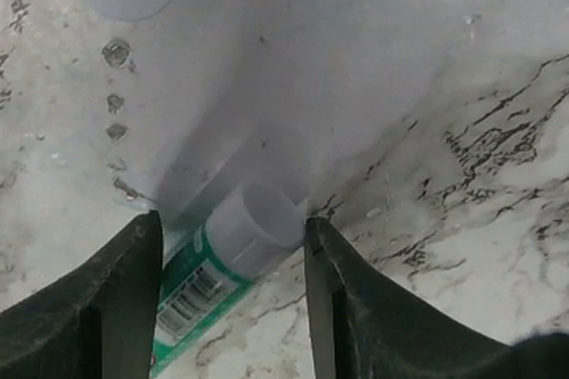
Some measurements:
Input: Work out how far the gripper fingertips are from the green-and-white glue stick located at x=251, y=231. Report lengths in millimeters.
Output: The fingertips are 14 mm from the green-and-white glue stick located at x=251, y=231.
